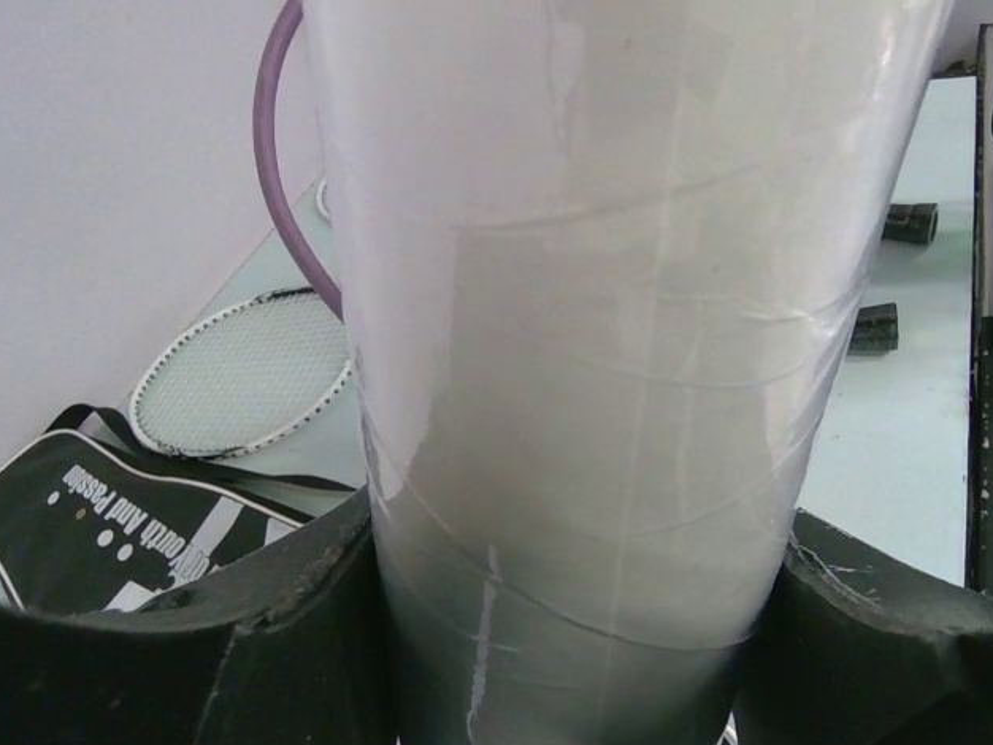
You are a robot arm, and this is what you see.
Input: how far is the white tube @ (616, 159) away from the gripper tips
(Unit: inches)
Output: 4.1 inches
